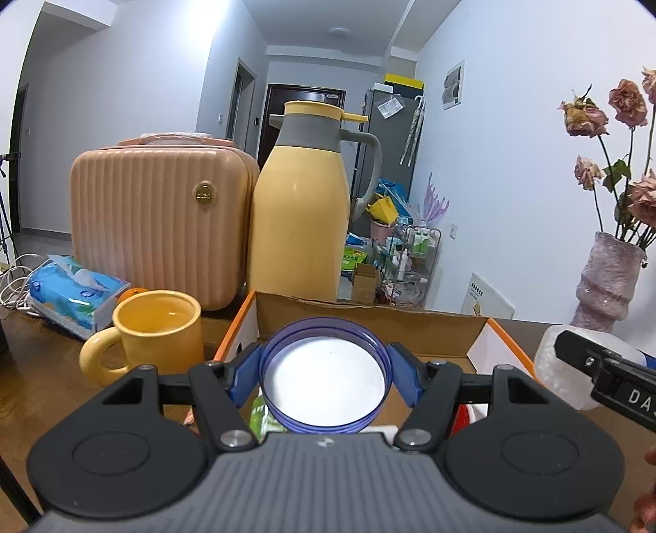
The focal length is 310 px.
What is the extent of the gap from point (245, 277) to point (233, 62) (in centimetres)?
322.9

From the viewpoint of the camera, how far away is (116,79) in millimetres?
1979

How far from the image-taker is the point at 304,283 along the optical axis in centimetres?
40.9

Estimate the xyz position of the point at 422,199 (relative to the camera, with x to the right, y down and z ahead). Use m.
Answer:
(0.796, -0.622, 2.419)

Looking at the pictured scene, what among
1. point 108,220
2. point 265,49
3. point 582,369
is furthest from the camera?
point 265,49

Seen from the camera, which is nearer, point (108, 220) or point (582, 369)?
point (582, 369)

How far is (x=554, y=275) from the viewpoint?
84.2 cm

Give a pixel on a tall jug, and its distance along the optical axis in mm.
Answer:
(301,213), 377 mm

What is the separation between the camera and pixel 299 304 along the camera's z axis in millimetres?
377

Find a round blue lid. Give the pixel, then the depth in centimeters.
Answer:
[324,379], 14.1 centimeters

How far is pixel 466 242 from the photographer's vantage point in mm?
1573

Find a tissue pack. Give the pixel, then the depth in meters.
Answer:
(78, 291), 0.292 meters

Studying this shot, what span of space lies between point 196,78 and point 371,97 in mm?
1620

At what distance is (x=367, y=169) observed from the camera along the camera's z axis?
2.795 m

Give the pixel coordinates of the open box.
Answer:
(369, 324)

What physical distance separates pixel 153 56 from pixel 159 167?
110.50 inches

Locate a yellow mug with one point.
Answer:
(158, 332)

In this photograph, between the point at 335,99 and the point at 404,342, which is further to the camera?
the point at 335,99

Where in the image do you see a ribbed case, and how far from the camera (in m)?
[160, 222], 0.366 m

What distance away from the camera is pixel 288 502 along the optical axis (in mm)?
41

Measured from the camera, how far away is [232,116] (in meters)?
3.205

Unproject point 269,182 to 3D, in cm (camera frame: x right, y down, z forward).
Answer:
(-7.3, -11.6, 37.3)

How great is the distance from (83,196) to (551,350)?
1.876 feet
